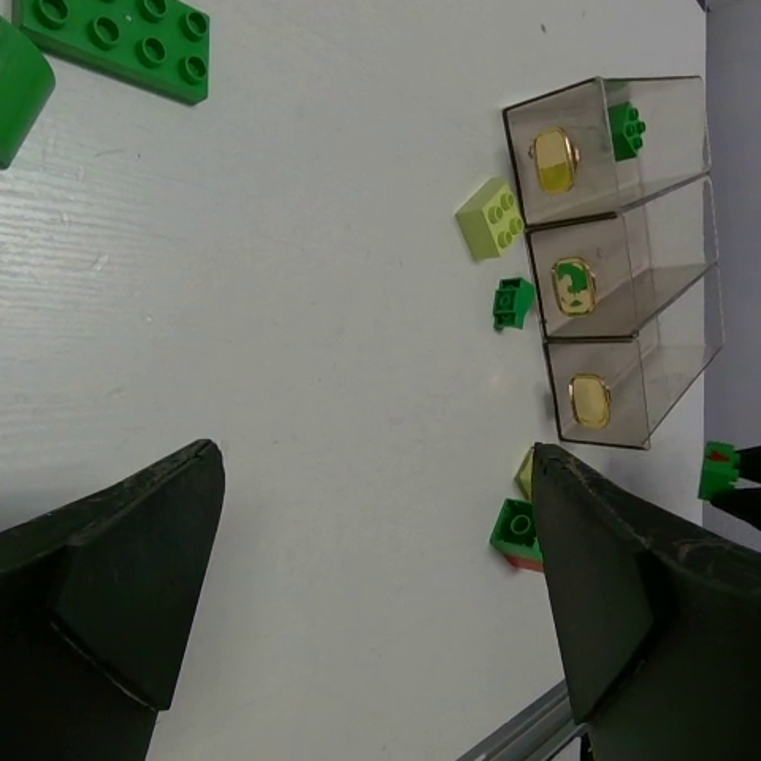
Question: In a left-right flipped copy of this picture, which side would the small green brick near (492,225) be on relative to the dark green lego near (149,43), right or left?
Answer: left

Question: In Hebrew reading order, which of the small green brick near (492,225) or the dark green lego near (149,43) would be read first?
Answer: the small green brick

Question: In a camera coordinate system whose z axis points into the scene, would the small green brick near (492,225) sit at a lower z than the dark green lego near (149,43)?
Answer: no

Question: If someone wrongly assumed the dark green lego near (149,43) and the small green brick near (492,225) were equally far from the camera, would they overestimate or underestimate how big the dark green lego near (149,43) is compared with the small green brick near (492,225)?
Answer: overestimate

